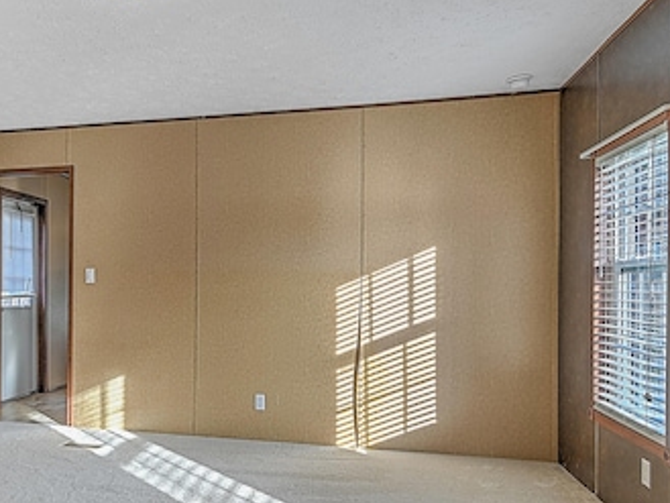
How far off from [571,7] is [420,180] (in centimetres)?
154

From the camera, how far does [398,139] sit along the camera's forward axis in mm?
4524

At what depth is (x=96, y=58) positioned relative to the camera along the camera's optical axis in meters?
3.32

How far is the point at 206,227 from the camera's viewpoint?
4.58 m

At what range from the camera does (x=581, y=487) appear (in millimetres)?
3791

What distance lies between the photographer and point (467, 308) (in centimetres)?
442

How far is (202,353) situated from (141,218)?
3.84 ft

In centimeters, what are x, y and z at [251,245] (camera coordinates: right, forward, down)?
(-65, 455, -4)

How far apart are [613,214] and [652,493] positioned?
55.2 inches

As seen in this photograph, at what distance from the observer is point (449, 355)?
440cm

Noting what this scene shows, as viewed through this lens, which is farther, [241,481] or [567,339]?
[567,339]

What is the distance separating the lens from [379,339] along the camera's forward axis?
4455 mm

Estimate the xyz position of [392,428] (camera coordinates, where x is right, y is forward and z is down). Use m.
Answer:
(0.37, 4.42, 1.27)

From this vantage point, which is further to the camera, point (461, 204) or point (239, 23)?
point (461, 204)

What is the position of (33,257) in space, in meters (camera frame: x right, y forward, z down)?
(-3.23, 6.00, 0.06)

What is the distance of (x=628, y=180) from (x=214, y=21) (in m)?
2.22

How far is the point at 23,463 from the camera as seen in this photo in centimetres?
351

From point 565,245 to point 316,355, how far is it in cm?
178

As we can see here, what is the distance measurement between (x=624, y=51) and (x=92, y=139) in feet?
11.7

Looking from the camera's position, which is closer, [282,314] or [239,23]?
[239,23]

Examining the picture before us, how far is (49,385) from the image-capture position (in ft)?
20.0
